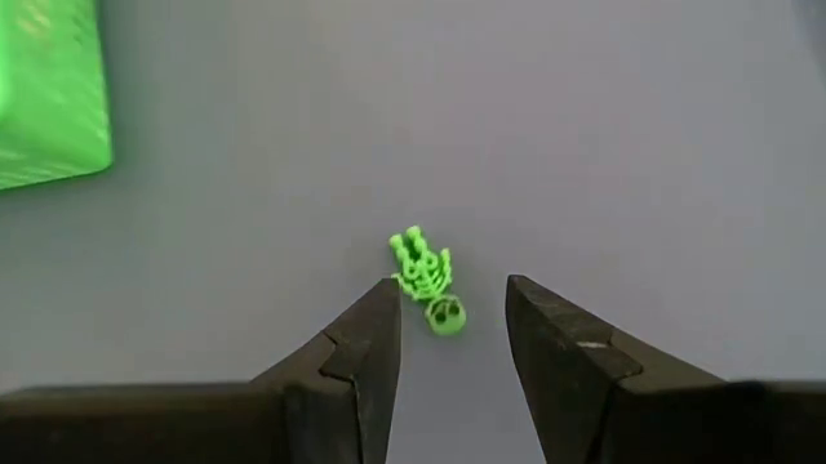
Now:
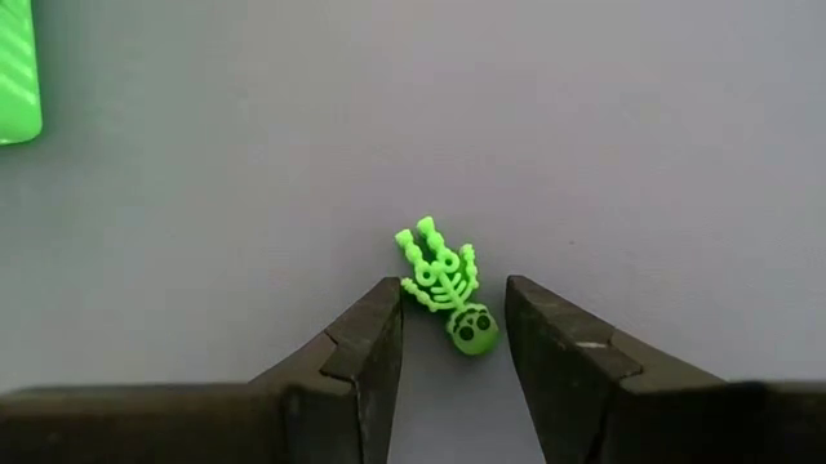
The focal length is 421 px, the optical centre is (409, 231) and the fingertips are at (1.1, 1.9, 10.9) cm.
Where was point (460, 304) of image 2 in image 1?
[436, 295]
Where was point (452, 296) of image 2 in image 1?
[431, 288]
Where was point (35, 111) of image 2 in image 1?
[110, 147]
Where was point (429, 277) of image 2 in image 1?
[413, 273]
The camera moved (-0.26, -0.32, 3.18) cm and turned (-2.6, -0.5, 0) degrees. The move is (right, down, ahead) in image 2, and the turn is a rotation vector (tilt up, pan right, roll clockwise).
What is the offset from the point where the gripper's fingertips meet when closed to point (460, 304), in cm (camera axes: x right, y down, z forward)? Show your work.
Same point in image 1: (436, 295)
Lens distortion: small
Without the rotation = (436, 295) rotated by (2.6, 0.5, 0) degrees = (440, 276)
Shift in y = 276 − 304 = -28 px
Pixels from centre = 276 − 231 = 45 px
Depth = (focal length × move down − pixels from centre × move ahead) ÷ shift = (421 × (-0.32) − 45 × 3.18) ÷ (-28) = (-134.72 − 143.1) ÷ (-28) = -277.82 ÷ (-28) = 9.9 cm
Right of the camera = (x − centre x) × depth ÷ focal length = (460 − 409) × 9.9 ÷ 421 = 1.2 cm
Down from the camera = (y − centre y) × depth ÷ focal length = (304 − 231) × 9.9 ÷ 421 = 1.7 cm
Offset = (right, down, depth) − fingertips = (1.2, 1.7, 9.9) − (1.1, 1.9, 10.9) = (0.1, -0.2, -1.0) cm
Between the fingers? yes
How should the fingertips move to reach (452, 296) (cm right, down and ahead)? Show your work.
Same point in image 1: (431, 288)
Lens distortion: small
Without the rotation = (431, 288) rotated by (2.6, 0.5, 0) degrees = (435, 269)
Shift in y = 269 − 296 = -27 px
Pixels from centre = 269 − 231 = 38 px
Depth = (focal length × move down − pixels from centre × move ahead) ÷ shift = (421 × (-0.32) − 38 × 3.18) ÷ (-27) = (-134.72 − 120.84) ÷ (-27) = -255.56 ÷ (-27) = 9.5 cm
Right of the camera = (x − centre x) × depth ÷ focal length = (452 − 409) × 9.5 ÷ 421 = 1.0 cm
Down from the camera = (y − centre y) × depth ÷ focal length = (296 − 231) × 9.5 ÷ 421 = 1.5 cm
Offset = (right, down, depth) − fingertips = (1.0, 1.5, 9.5) − (1.1, 1.9, 10.9) = (-0.1, -0.4, -1.4) cm
Between the fingers? yes
